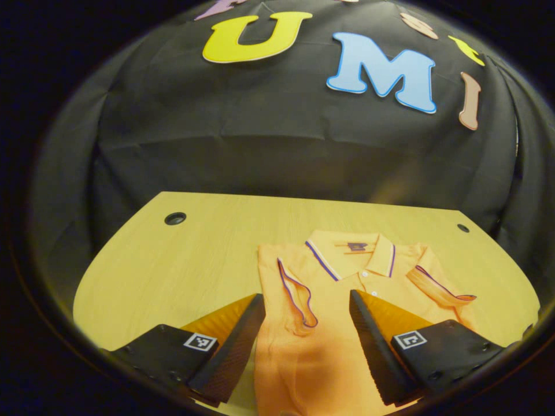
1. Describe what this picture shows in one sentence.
A two-fingered gripper is held over an orange collared shirt lying on a table, with colorful letters on a dark backdrop behind it.
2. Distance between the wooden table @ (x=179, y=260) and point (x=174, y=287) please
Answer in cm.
6.9 cm
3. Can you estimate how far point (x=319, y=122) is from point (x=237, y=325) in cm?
54.7 cm
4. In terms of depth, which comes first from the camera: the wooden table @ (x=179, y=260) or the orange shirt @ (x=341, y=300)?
the orange shirt
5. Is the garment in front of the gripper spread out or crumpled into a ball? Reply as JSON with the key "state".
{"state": "spread out"}
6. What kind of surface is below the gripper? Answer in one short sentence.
It is a pale wooden tabletop.
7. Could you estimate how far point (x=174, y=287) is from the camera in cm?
24.5 cm
